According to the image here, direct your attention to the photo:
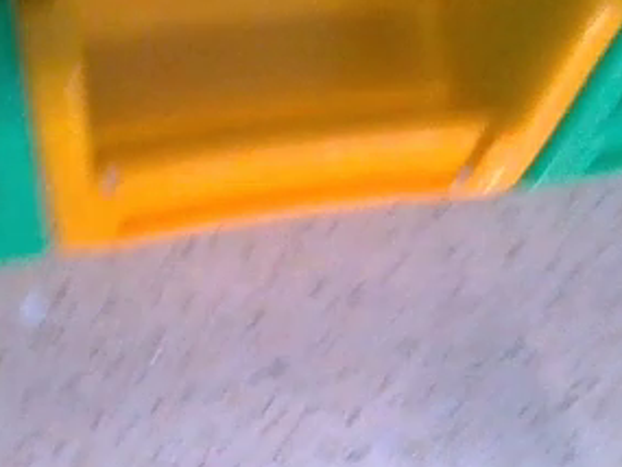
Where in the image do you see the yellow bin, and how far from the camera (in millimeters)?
(317, 101), 239 millimeters

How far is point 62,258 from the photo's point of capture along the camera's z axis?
229mm

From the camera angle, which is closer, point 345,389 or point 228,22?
point 228,22

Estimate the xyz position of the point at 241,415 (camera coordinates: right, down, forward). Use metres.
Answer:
(-0.021, 0.054, 0.250)

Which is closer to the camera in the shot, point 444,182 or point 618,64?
point 618,64

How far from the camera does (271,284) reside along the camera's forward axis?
0.248m

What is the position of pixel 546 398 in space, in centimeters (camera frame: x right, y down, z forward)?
(7.3, 5.2, 28.0)

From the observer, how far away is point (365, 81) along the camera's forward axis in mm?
244

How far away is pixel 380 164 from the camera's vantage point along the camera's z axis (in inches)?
8.23

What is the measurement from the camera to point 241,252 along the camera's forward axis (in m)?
0.244

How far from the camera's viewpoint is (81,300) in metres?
0.232

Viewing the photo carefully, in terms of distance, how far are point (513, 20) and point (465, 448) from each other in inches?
5.26

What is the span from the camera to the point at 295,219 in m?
0.248

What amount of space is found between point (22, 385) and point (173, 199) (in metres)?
0.078

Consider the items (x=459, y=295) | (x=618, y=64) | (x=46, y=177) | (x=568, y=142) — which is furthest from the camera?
(x=459, y=295)

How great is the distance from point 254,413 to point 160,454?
3.0 centimetres

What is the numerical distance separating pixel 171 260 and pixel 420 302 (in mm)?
77

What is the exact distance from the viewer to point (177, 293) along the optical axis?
24.0cm
